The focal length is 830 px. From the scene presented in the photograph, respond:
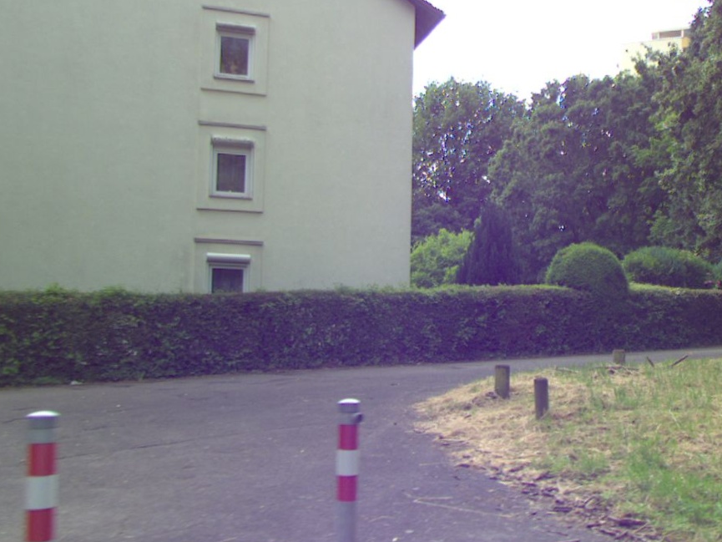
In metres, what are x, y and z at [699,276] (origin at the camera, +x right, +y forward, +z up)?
(10.50, 24.96, -0.16)

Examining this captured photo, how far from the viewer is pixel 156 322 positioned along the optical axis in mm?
15216

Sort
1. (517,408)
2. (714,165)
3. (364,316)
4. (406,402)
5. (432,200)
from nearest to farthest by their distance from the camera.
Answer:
(517,408)
(406,402)
(364,316)
(714,165)
(432,200)

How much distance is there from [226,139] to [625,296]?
33.8ft

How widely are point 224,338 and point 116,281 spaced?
14.1 feet

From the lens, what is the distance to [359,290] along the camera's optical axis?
674 inches

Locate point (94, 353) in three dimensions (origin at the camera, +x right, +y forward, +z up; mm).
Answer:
(-4577, 14753, -1385)

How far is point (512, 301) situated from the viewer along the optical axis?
1865 centimetres

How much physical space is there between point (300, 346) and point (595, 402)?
887 cm

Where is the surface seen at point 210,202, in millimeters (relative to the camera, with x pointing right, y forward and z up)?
(-3405, 19287, 1506)

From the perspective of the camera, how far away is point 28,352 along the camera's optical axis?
1434 centimetres

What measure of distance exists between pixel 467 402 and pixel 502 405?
51 cm

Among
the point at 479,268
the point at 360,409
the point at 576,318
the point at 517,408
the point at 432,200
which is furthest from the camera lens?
the point at 432,200

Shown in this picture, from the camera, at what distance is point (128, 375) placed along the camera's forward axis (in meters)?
14.8

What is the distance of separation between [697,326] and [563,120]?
26.4m

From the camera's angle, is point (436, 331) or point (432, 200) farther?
point (432, 200)

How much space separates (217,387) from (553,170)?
3622cm

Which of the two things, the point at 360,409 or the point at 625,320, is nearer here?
the point at 360,409

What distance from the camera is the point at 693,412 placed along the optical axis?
24.9 feet

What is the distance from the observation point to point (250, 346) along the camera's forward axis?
16.0m

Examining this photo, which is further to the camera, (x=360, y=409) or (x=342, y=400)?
(x=342, y=400)

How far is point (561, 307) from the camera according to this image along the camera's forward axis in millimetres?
19201

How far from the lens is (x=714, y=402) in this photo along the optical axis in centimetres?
801
